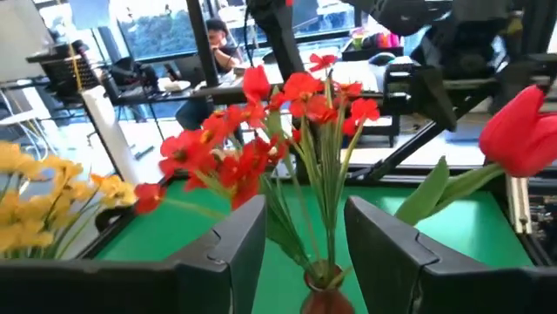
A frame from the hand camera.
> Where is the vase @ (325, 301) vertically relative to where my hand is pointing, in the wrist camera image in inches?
down by 7.5
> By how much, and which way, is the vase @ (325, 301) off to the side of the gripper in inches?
right by 1.5
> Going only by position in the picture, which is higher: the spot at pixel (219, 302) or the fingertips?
the fingertips
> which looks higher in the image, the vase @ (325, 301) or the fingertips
the fingertips
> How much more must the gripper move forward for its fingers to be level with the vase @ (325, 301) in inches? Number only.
5.3
